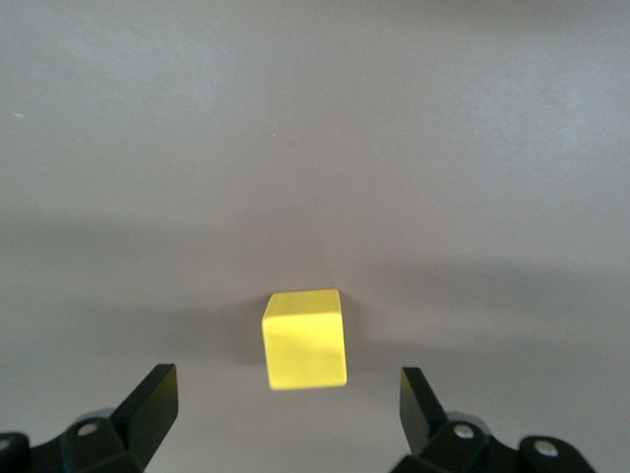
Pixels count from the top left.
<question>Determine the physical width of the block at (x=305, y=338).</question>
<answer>Approximately 2.0 inches</answer>
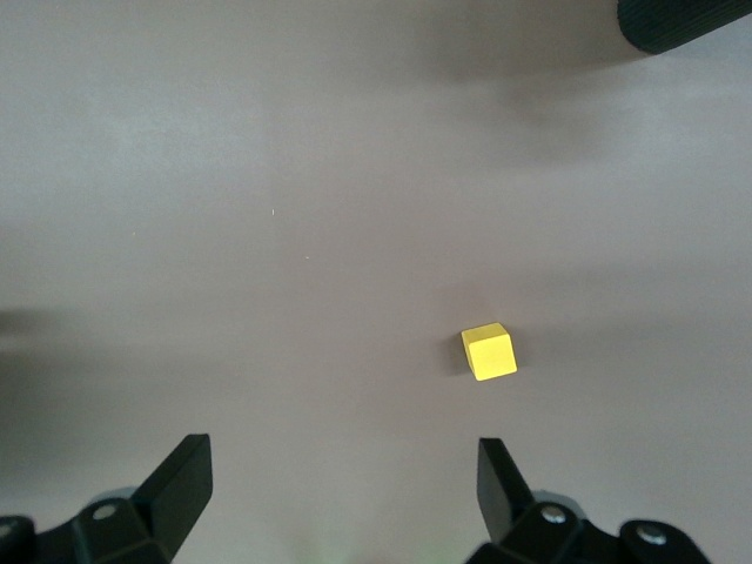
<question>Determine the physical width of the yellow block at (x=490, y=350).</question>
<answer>Approximately 2.2 inches</answer>
